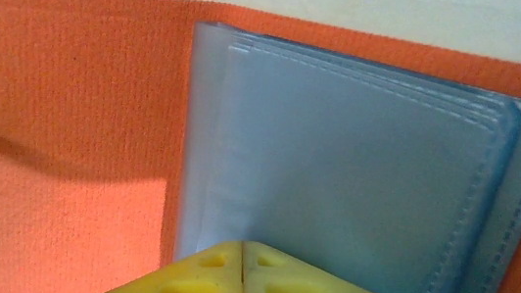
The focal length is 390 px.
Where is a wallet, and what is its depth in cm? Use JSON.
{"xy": [394, 177], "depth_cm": 6.6}
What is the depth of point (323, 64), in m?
0.07
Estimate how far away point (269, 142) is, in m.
0.08
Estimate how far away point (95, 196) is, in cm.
10.2
